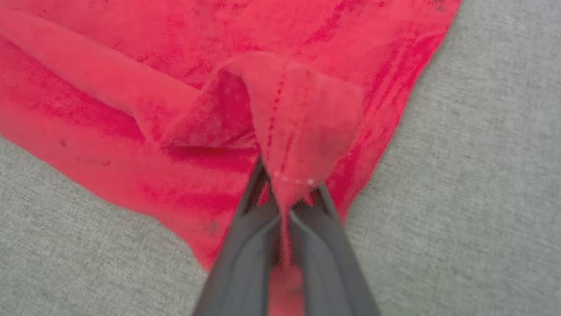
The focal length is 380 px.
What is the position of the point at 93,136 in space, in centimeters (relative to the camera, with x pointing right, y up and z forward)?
(-8.5, 1.0, 16.7)

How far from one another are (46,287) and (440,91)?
19.9cm

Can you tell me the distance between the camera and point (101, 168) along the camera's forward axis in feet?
0.546

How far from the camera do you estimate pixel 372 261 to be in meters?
0.153

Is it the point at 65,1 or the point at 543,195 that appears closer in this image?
the point at 543,195

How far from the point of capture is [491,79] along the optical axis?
180 mm

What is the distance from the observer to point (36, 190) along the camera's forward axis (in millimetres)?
172

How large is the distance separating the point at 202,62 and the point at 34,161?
9.4cm

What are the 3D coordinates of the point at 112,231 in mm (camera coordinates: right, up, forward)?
(-74, -32, 164)

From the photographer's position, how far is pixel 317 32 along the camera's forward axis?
0.191 meters

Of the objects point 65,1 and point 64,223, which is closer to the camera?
point 64,223

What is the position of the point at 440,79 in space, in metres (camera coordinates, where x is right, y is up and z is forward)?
(0.078, 0.039, 0.181)

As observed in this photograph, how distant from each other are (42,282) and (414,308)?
0.155m

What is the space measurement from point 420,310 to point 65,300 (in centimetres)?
14.5

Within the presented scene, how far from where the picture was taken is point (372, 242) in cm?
15.5

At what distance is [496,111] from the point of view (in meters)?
0.174

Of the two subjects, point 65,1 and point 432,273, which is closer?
point 432,273

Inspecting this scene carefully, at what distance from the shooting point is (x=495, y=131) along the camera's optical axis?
17.0 cm

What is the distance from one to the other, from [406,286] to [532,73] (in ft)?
0.408

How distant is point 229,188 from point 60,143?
8.6 cm

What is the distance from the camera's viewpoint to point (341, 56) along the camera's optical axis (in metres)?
0.183
